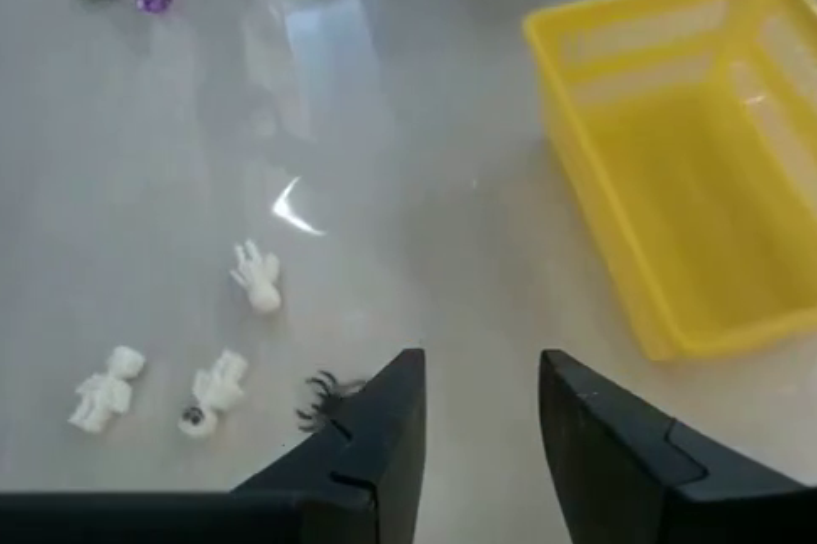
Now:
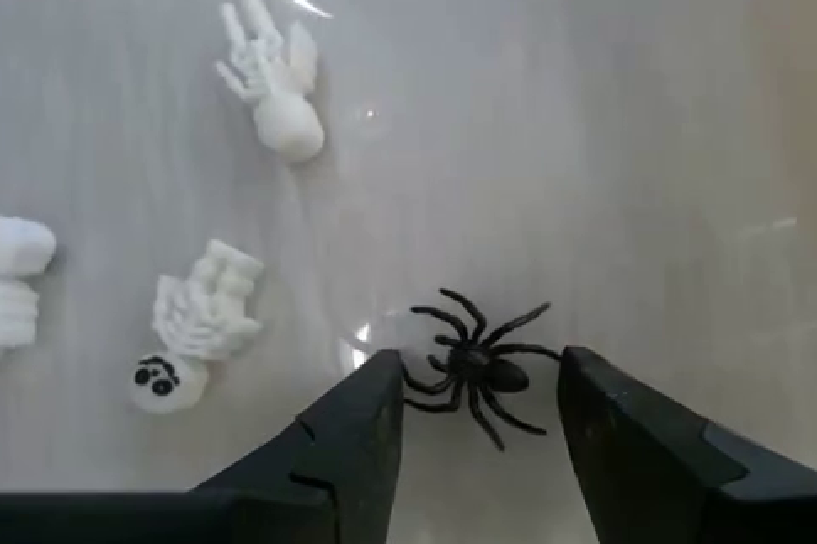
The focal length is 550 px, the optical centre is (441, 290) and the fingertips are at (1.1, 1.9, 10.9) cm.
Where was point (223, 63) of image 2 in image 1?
[233, 270]
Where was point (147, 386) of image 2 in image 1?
[188, 420]
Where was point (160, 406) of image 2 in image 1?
[194, 431]
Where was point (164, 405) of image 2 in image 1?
[196, 431]
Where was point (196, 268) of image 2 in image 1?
[216, 363]
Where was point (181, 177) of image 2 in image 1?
[209, 325]
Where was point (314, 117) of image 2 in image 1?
[276, 292]
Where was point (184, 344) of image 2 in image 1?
[207, 400]
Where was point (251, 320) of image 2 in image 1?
[242, 391]
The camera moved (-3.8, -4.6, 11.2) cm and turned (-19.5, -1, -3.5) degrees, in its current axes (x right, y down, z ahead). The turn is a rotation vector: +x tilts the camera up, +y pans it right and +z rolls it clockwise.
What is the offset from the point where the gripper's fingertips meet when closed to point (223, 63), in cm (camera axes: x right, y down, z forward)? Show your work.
Same point in image 1: (233, 270)
Lens distortion: small, but the parallax is too slight for a reliable depth
Depth by eye ≈ 11.0 cm
Right of the camera = (x − centre x) × depth ÷ focal length = (223 − 441) × 11.0 ÷ 550 = -4.4 cm
Down from the camera = (y − centre y) × depth ÷ focal length = (63 − 290) × 11.0 ÷ 550 = -4.5 cm
Offset = (right, down, depth) − fingertips = (-4.4, -4.5, 11.0) − (1.1, 1.9, 10.9) = (-5.5, -6.4, 0.1) cm
Between the fingers? no
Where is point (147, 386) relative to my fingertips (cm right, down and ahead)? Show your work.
Same point in image 1: (188, 420)
Lens distortion: small
With the camera's turn undone = (188, 420) rotated by (19.5, 1, 3.5) degrees = (202, 215)
Parallax in y = 215 − 386 = -171 px
Pixels from centre = 215 − 290 = -75 px
Depth = (focal length × move down − pixels from centre × move ahead) ÷ parallax = (550 × (-4.6) − (-75) × 11.2) ÷ (-171) = (-2530 − (-840)) ÷ (-171) = -1690 ÷ (-171) = 9.9 cm
Right of the camera = (x − centre x) × depth ÷ focal length = (147 − 441) × 9.9 ÷ 550 = -5.3 cm
Down from the camera = (y − centre y) × depth ÷ focal length = (386 − 290) × 9.9 ÷ 550 = 1.7 cm
Offset = (right, down, depth) − fingertips = (-5.3, 1.7, 9.9) − (1.1, 1.9, 10.9) = (-6.4, -0.2, -1.0) cm
Between the fingers? no
